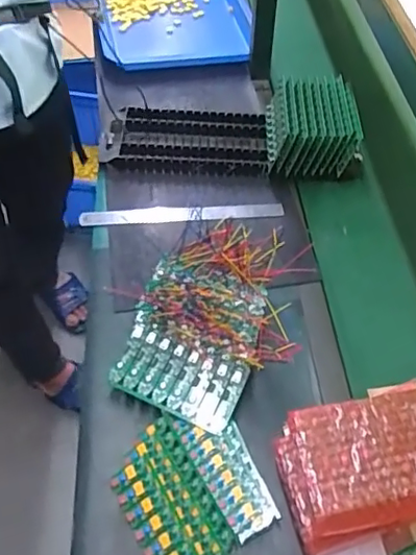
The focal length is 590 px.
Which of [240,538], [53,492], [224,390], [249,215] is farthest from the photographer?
[53,492]

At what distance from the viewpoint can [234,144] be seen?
102.1 cm

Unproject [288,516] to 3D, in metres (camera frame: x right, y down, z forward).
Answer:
(0.091, 0.258, 0.687)

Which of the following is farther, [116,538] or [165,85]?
[165,85]

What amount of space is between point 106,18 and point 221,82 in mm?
316

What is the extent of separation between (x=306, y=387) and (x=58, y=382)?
87.7 centimetres

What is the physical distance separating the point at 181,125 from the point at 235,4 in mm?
442

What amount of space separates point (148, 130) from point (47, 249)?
53.9 centimetres

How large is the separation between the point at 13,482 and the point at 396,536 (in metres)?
0.999

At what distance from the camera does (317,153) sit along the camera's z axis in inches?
37.88

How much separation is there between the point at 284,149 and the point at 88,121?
1043 mm

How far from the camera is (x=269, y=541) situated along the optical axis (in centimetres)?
70.4

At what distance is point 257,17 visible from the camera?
1101 millimetres

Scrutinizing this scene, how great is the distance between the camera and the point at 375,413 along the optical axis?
628 millimetres

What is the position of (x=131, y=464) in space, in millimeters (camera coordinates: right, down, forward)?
(-85, 210, 729)

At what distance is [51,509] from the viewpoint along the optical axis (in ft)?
4.596

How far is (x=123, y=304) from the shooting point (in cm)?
84.2

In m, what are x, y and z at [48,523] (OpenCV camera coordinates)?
(-0.333, 0.511, 1.386)

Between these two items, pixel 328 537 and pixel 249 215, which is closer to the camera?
pixel 328 537

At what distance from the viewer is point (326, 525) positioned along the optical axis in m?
0.594

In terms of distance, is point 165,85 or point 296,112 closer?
point 296,112

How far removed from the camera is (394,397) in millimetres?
644

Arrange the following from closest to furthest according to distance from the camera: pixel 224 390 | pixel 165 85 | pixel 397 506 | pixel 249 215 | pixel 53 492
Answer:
pixel 397 506, pixel 224 390, pixel 249 215, pixel 165 85, pixel 53 492
